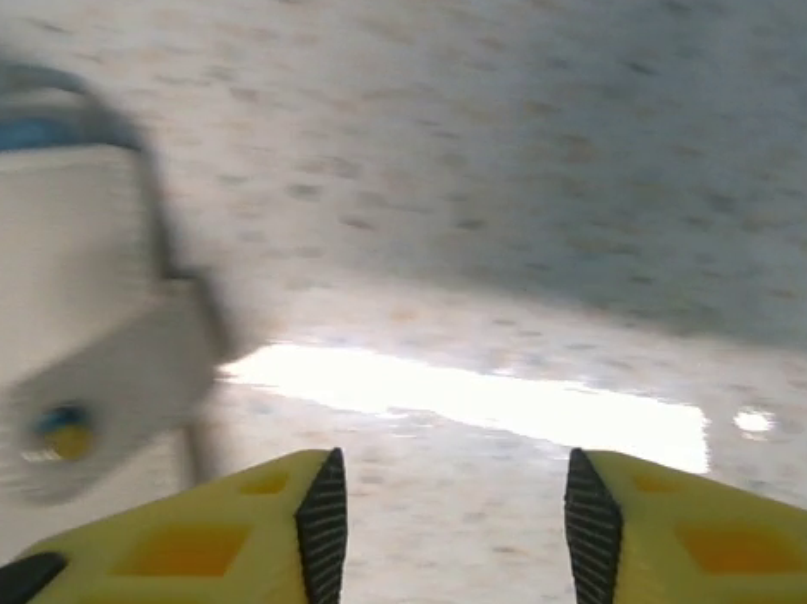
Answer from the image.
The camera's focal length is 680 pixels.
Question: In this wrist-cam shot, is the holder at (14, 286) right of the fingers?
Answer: no

